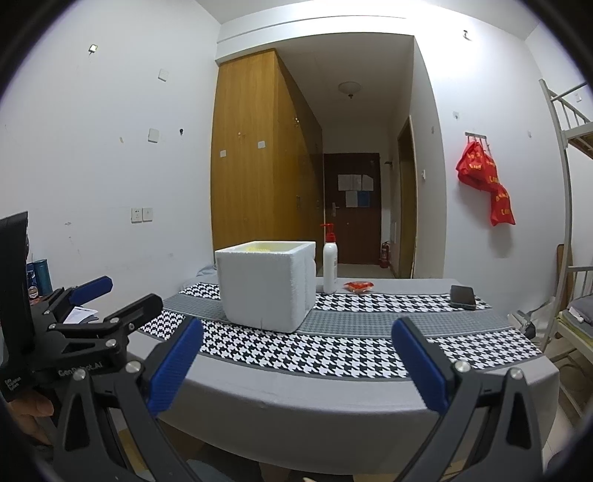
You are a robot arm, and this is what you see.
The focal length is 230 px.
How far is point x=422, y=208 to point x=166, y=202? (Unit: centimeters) 210 cm
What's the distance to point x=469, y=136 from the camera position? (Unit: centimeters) 110 cm
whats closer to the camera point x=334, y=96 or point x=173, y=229 Point x=173, y=229
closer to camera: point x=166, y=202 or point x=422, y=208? Point x=166, y=202
